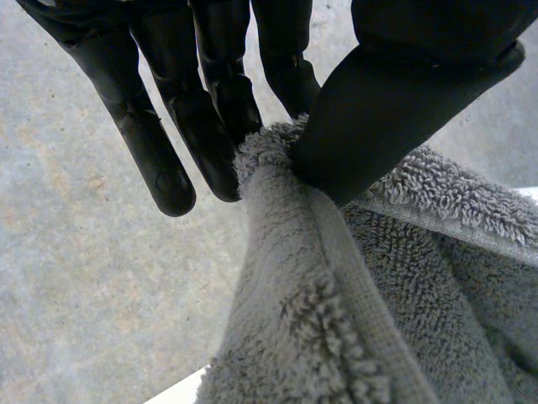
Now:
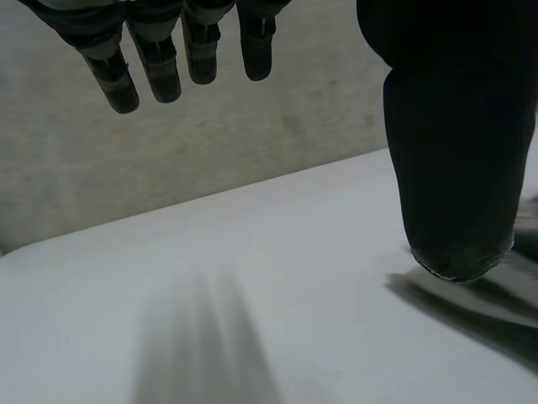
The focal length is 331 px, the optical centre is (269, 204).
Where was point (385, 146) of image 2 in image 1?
hidden
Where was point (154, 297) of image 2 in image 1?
out of view
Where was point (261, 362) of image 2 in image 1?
out of view
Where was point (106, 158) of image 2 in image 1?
[117, 346]
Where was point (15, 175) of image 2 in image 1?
[26, 390]
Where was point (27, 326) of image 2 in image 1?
out of view
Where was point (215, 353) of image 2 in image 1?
out of view
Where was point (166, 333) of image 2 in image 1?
out of view
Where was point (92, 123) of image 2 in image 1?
[99, 315]
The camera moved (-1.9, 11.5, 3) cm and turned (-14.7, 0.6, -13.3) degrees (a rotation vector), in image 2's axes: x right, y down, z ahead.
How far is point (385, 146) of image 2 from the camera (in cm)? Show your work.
Same point in image 1: hidden, so can't triangulate
Depth by eye ≈ 77.2 cm
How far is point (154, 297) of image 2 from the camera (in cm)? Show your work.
Same point in image 1: out of view, so can't triangulate
Depth by eye ≈ 33.8 cm
